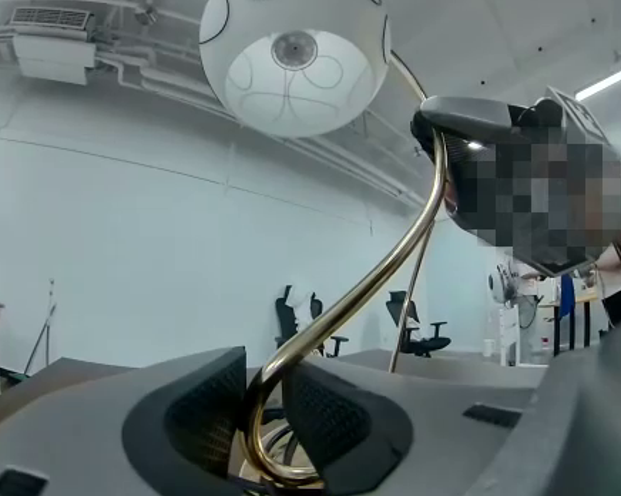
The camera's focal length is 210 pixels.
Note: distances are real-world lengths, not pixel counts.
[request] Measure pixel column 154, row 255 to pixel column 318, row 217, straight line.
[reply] 6.3 feet
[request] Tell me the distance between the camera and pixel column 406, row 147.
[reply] 11.4 feet
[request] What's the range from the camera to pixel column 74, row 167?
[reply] 3.5 feet
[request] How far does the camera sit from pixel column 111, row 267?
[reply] 4.1 feet
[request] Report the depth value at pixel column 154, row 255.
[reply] 4.8 feet
